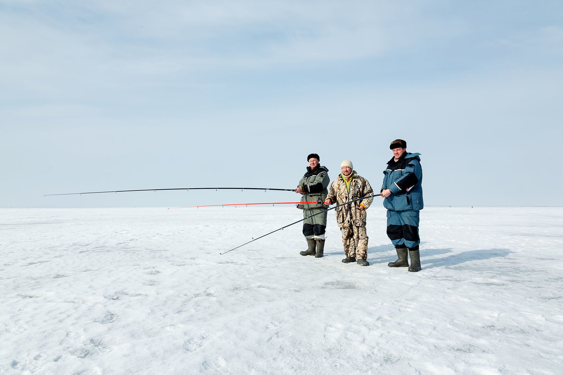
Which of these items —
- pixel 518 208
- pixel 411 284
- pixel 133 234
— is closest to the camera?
pixel 411 284

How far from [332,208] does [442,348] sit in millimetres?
3352

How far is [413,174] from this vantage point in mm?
4762

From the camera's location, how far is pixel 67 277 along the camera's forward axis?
15.8 ft

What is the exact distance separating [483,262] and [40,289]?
21.4 ft

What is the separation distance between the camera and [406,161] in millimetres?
4957

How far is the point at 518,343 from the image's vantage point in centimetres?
251

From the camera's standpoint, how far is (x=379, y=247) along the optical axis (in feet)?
25.4

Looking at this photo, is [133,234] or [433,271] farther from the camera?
[133,234]

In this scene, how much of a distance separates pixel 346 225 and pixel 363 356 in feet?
11.3

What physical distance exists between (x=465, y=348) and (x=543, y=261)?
470 cm

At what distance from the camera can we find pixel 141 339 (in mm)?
2637

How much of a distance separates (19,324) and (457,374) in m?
3.38

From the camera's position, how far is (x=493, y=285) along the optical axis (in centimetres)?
421

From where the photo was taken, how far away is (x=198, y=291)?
13.2ft

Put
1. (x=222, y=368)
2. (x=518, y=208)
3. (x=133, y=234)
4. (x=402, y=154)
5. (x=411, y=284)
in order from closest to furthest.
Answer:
(x=222, y=368), (x=411, y=284), (x=402, y=154), (x=133, y=234), (x=518, y=208)

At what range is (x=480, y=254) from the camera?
22.4 ft

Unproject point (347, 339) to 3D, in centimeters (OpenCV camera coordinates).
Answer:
(49, 113, 261)

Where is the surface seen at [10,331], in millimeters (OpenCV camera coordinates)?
(-2181, 1157, 2828)

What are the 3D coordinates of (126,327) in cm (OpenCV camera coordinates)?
(-128, 115, 290)

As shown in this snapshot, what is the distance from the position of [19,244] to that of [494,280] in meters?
9.62

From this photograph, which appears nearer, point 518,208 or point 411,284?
point 411,284

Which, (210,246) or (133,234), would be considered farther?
(133,234)
